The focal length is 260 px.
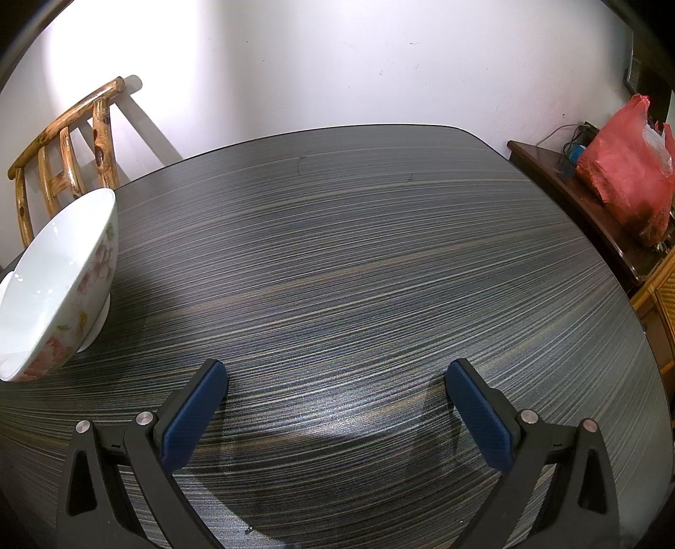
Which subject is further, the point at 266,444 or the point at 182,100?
the point at 182,100

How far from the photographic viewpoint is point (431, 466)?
0.310 ft

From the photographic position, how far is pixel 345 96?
40.3 centimetres

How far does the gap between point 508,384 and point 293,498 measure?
0.13m

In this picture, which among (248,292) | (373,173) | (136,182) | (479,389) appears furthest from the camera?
(136,182)

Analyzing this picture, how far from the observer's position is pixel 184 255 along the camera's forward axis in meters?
0.17

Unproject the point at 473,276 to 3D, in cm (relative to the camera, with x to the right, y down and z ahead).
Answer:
(9.4, -0.7, 16.0)

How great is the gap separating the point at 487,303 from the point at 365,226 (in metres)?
0.10

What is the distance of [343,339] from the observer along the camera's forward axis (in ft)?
0.44

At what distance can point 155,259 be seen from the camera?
169mm

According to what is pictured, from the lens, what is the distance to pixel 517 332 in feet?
0.44

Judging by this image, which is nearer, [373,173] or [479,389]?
[479,389]

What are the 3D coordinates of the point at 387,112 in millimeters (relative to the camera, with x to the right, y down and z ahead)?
(106, -359, 444)

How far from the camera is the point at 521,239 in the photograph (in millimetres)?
186

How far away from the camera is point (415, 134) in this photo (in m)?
0.31

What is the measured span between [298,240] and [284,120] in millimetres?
381

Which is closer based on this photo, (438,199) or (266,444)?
(266,444)

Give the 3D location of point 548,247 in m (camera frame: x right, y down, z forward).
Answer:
(0.200, -0.037, 0.183)

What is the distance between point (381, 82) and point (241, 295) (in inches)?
19.29

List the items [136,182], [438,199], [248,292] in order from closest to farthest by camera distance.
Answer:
[248,292], [438,199], [136,182]

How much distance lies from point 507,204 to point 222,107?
0.48m

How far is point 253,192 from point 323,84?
1.096 feet

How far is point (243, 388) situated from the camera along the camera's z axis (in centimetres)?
11.8
